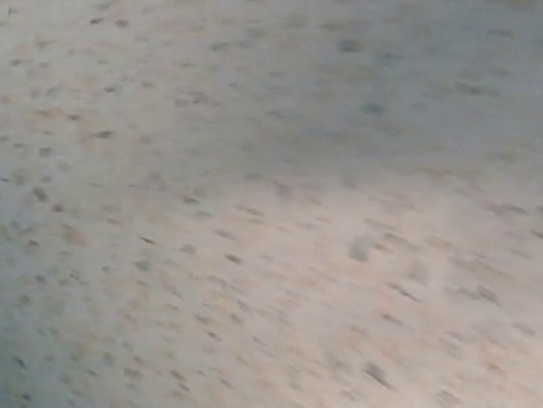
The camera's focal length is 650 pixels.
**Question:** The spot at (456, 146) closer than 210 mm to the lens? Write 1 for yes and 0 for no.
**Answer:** 1

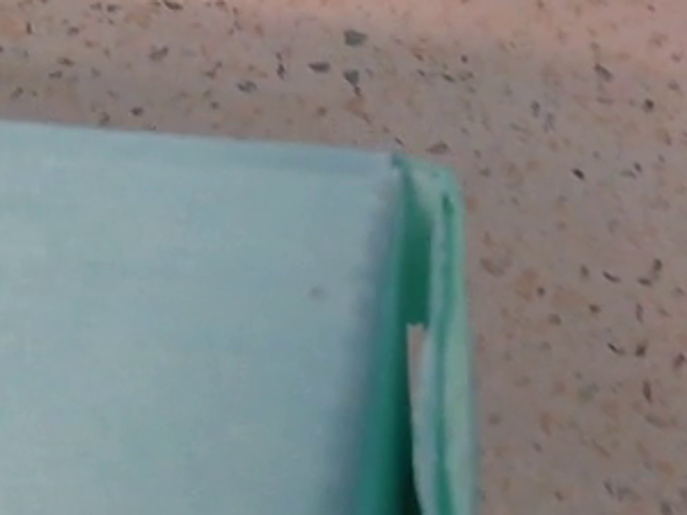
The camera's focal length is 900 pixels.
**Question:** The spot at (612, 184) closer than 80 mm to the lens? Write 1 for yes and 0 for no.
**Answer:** 0

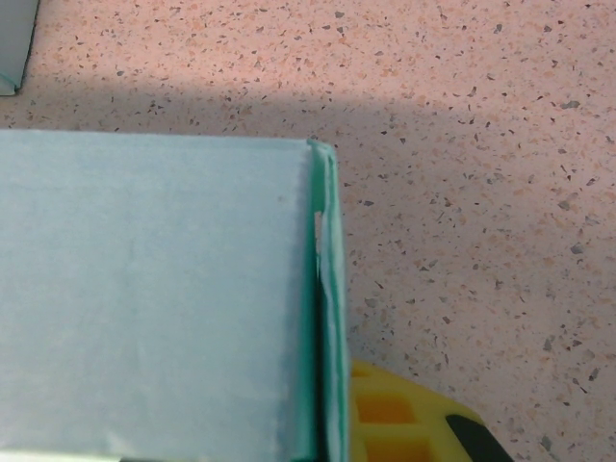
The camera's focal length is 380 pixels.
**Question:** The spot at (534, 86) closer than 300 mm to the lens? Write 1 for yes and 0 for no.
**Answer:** 1

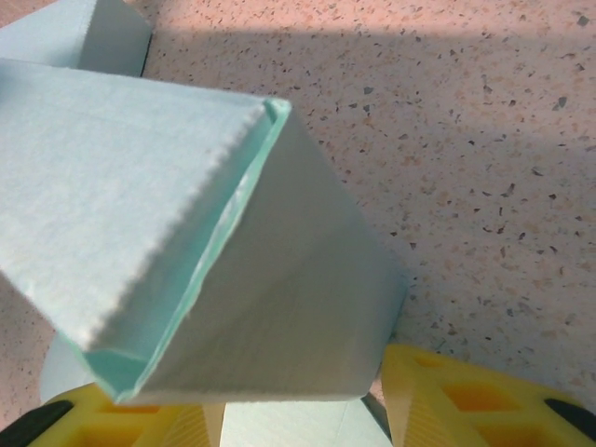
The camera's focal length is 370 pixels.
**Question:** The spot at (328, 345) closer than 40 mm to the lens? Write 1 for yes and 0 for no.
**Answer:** 0

